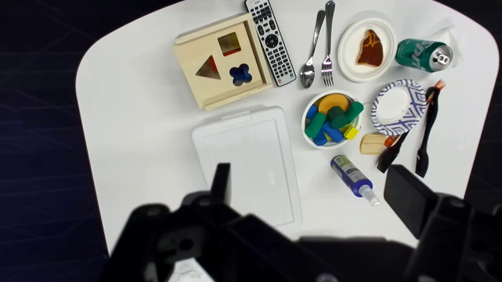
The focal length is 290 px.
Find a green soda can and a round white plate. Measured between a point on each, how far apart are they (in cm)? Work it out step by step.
Green soda can: at (417, 54), depth ≈ 63.4 cm
Round white plate: at (347, 51), depth ≈ 68.9 cm
Difference across the image ≈ 13.8 cm
Depth difference = 68.9 - 63.4 = 5.5 cm
Distance = √(difference across the image² + depth difference²) = √(13.8² + 5.5²) = 14.9 cm
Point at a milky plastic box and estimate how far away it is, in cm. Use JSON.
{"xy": [251, 157], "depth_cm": 63.8}
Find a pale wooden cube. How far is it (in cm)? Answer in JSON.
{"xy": [223, 62], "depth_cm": 55.6}
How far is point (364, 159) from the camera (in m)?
0.82
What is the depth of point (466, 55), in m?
0.74
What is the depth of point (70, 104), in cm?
133.6
